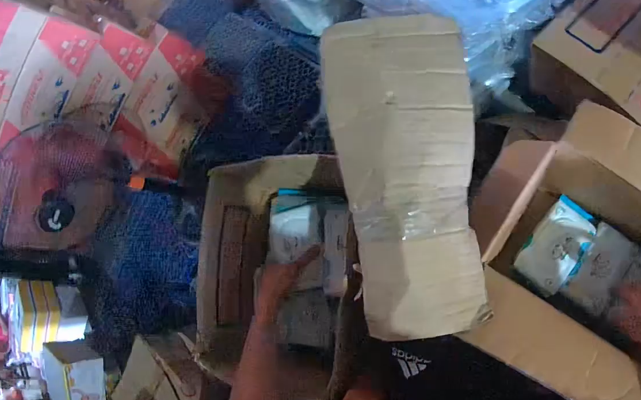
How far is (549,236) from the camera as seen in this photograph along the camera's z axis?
1.655 feet

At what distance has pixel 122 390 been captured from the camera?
92.8 centimetres

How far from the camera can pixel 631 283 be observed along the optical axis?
0.41m

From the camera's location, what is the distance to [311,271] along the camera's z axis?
0.62 meters

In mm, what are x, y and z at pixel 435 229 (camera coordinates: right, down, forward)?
(121, 30, 357)

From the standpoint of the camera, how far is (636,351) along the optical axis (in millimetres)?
268

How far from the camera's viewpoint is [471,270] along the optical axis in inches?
14.38

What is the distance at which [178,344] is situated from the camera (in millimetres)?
973

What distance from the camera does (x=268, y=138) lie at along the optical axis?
4.560ft

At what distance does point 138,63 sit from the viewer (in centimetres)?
104.9

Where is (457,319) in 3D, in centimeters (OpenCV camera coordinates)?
(14.9, 13.1, 35.1)

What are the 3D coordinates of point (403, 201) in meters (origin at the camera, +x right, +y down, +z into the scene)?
(0.085, 0.001, 0.358)
